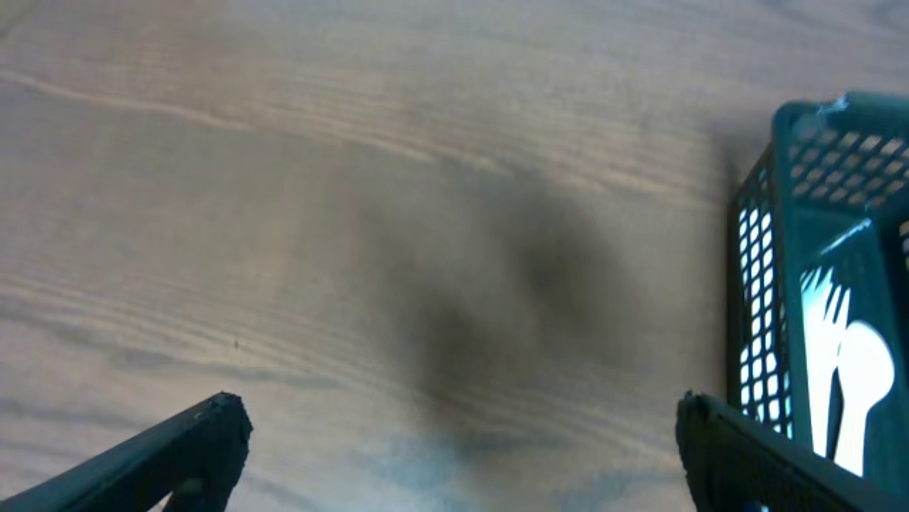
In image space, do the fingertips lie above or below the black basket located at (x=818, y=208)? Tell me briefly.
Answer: The fingertips appear below the black basket located at (x=818, y=208) in the photo.
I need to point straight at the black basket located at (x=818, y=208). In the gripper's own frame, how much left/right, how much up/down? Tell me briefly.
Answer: The gripper should go 25.7 cm right and 4.0 cm down.
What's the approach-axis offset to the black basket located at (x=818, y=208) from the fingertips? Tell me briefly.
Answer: 23.7 cm in the pointing direction.
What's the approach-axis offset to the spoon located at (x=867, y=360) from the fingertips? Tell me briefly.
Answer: 15.7 cm in the pointing direction.
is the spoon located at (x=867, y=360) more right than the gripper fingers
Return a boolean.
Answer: true
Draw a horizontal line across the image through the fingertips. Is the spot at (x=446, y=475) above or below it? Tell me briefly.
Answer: In the image, the spot at (x=446, y=475) is below the fingertips.
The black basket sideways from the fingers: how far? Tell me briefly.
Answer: Just about 25.7 cm right.
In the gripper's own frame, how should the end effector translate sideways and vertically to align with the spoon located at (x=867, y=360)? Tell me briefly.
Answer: Go 25.5 cm right and 11.1 cm down.
